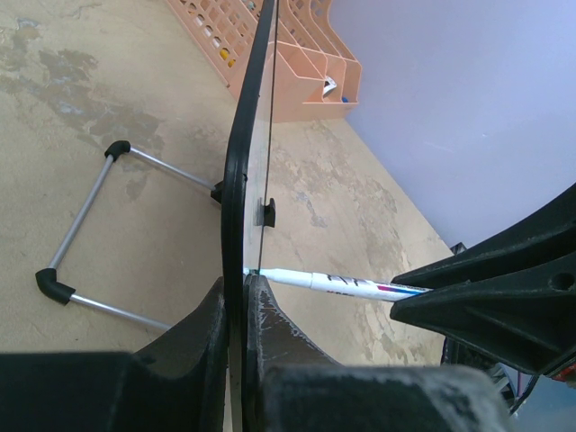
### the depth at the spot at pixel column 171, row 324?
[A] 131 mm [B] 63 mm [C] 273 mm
[C] 273 mm

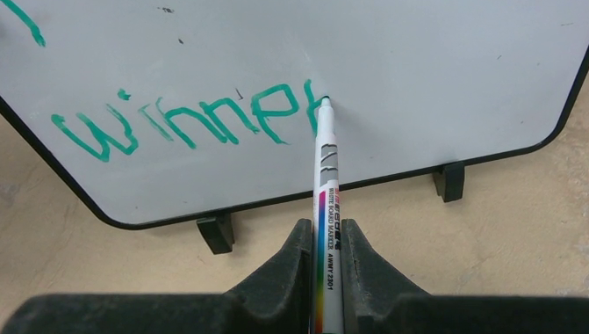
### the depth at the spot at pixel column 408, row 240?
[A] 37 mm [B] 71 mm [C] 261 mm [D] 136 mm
[C] 261 mm

